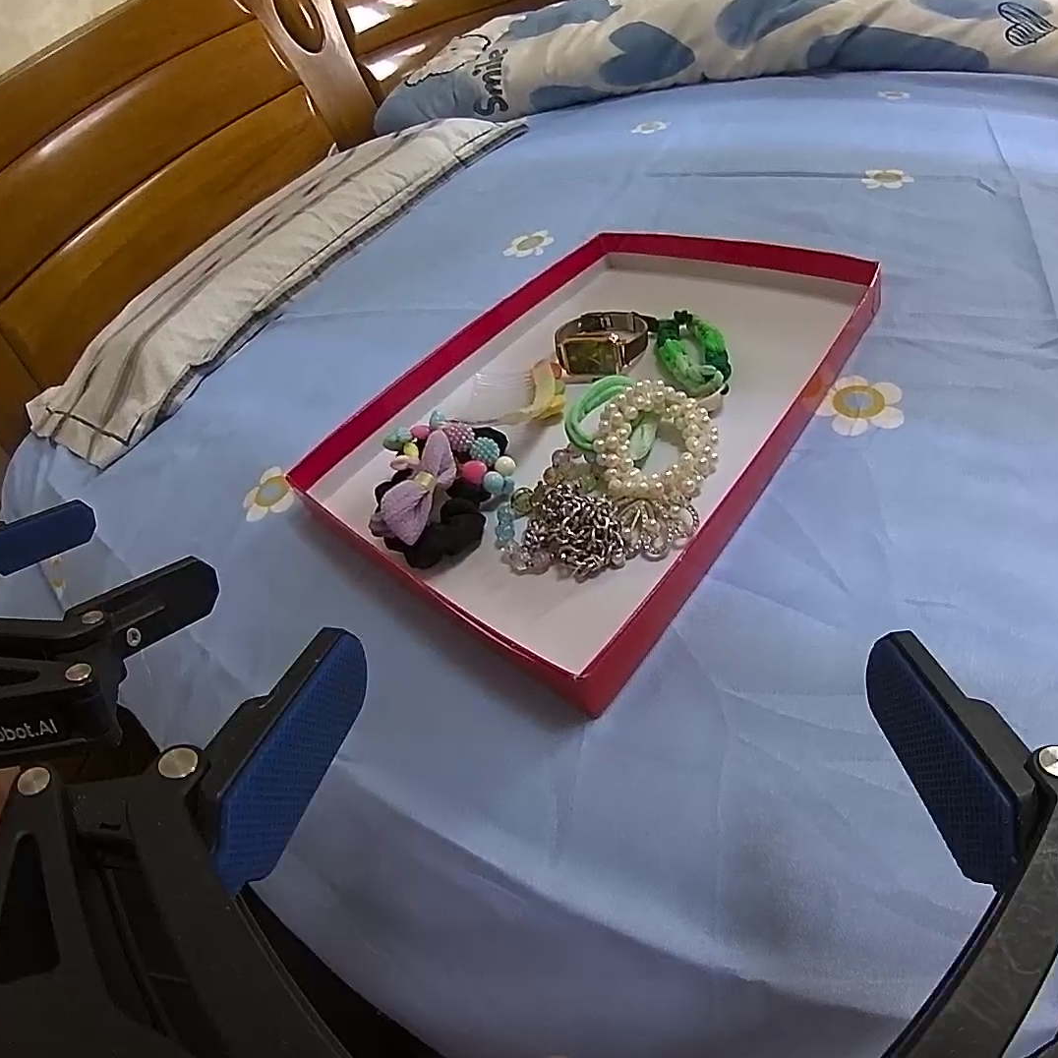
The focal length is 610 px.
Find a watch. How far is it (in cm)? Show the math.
Position in the image: (596, 345)
Edge pixels: (556, 353), (649, 334)
Span in the image = sqrt((649 - 556)^2 + (353 - 334)^2) = 95 px
Real span: about 5.2 cm
Depth = focal length * real span / span in the image = 610 * 5.2 / 95 = 33.4 cm
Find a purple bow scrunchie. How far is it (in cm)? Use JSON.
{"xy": [404, 504], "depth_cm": 23.7}
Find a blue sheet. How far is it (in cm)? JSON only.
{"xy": [710, 868], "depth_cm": 14.1}
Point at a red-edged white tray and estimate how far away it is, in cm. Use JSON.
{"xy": [793, 314], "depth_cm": 33.5}
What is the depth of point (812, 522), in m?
0.227
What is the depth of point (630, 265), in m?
0.428
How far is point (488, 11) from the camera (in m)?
1.238
